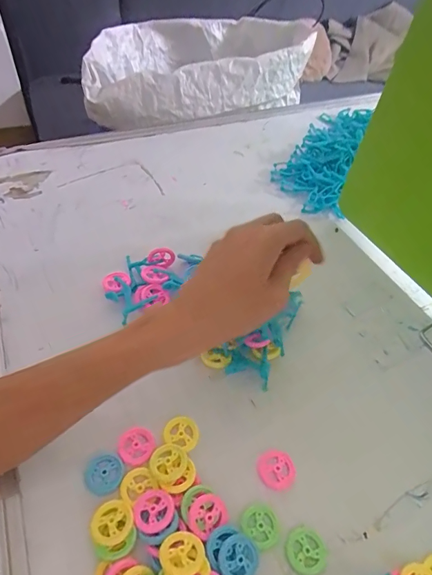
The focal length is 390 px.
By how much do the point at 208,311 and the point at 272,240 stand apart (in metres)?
0.07

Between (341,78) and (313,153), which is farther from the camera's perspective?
(341,78)

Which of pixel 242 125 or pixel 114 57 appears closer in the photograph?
pixel 242 125

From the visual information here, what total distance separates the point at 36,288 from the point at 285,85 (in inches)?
20.68

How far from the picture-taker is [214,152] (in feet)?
1.91

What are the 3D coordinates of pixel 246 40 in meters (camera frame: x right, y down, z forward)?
(0.062, -0.497, 0.785)

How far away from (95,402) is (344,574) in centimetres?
21.9

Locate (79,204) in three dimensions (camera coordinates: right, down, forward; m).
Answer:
(-0.175, -0.106, 0.499)

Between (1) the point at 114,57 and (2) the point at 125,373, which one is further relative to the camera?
(1) the point at 114,57

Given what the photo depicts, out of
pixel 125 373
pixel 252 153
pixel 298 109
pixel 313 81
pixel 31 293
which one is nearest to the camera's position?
pixel 125 373

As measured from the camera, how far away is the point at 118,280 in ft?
1.36

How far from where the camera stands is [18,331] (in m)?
0.56

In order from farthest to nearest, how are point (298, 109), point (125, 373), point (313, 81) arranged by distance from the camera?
point (313, 81) > point (298, 109) > point (125, 373)

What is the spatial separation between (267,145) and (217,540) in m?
0.54

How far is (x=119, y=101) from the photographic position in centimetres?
61.8

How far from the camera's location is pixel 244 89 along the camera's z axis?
64.4 cm

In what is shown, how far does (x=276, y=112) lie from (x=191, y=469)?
60.2 centimetres

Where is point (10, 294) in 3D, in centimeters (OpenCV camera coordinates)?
(-26.7, 0.9, 50.8)

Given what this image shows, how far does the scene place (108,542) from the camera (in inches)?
10.71

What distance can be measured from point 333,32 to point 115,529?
1499 millimetres

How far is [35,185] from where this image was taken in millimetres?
513

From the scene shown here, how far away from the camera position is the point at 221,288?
0.26 m

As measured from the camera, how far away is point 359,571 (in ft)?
0.94
